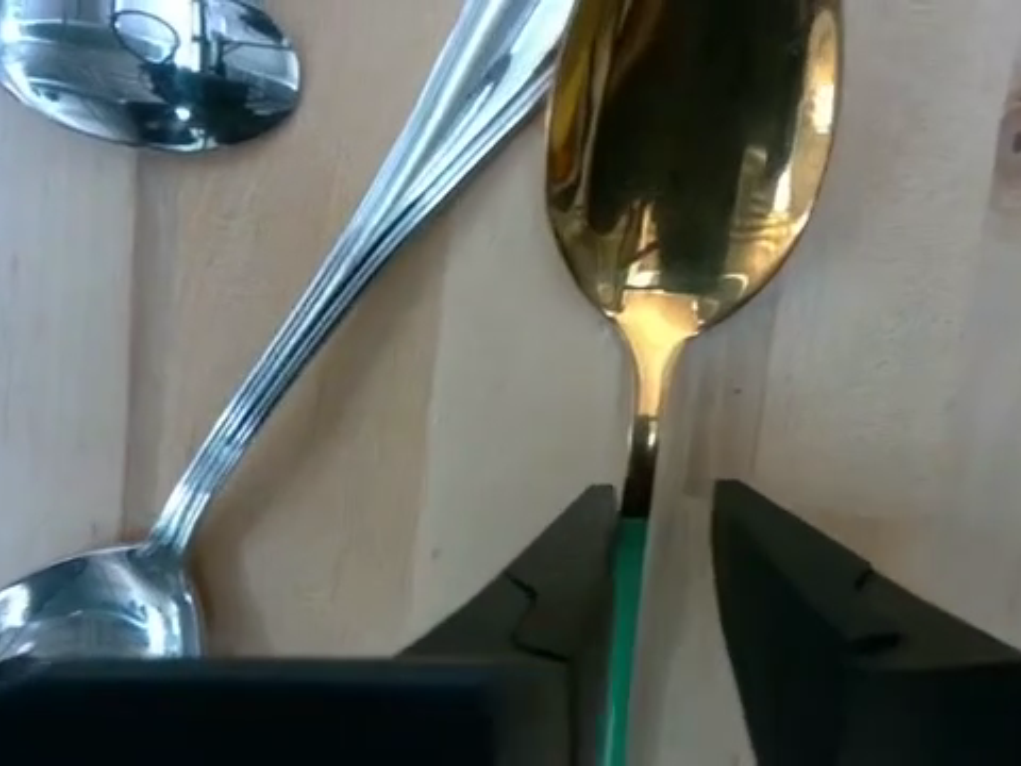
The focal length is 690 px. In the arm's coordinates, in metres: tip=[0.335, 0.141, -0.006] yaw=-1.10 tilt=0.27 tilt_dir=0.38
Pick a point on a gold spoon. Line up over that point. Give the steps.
Gold spoon: at (692, 147)
Where the gripper would land: (660, 497)
Offset right in the image ≈ 0.004 m
Offset up in the image ≈ 0.054 m
Image right, in the arm's axes = (cos(yaw), sin(yaw)) = (cos(-1.10), sin(-1.10)) = (0.454, -0.891)
Image up, in the arm's axes = (-sin(yaw), cos(yaw)) = (0.891, 0.454)
Move = offset right * image right + offset up * image up = 0.004 * (0.454, -0.891) + 0.054 * (0.891, 0.454) = (0.050, 0.021) m
New position = tip + move = (0.335, 0.141) + (0.050, 0.021) = (0.385, 0.162) m
Distance to move = sqrt(0.050^2 + 0.021^2) = 0.054 m
Lined up to begin with (within 0.02 m)? 0.054 >= 0.02, so no
